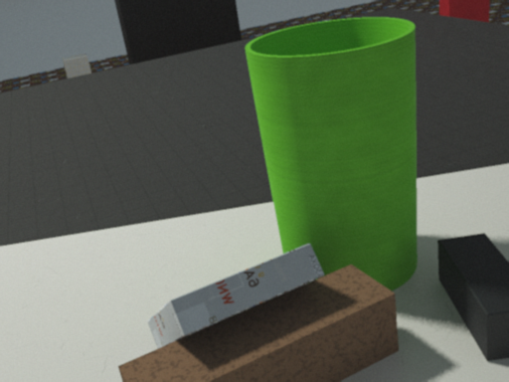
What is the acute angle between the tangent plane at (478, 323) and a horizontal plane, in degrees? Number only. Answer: 90
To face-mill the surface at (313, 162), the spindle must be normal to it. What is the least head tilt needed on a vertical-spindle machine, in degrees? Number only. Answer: 88
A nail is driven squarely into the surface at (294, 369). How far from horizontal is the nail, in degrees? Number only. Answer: 0
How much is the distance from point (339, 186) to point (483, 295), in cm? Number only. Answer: 9.3
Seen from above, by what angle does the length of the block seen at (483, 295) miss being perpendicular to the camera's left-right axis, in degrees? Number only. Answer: 1
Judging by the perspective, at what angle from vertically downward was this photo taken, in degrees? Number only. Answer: 66
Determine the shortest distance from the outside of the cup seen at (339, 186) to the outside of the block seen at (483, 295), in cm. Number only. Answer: 1.6
